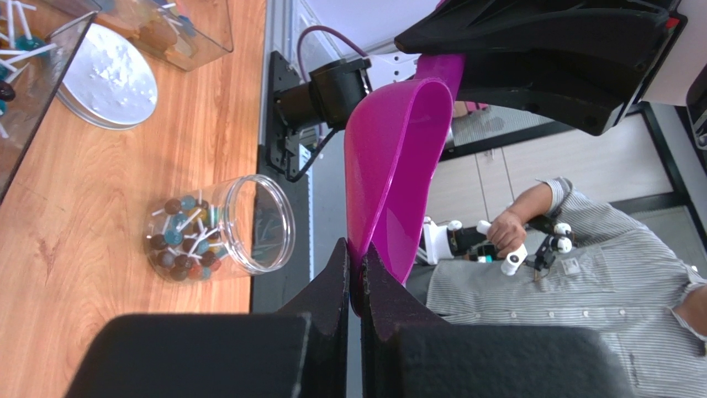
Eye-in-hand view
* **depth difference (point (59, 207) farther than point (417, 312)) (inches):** 6.7
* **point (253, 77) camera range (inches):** 19.9
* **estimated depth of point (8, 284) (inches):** 8.6
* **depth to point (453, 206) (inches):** 153.3
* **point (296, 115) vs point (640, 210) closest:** point (296, 115)
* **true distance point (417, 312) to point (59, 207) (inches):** 11.1
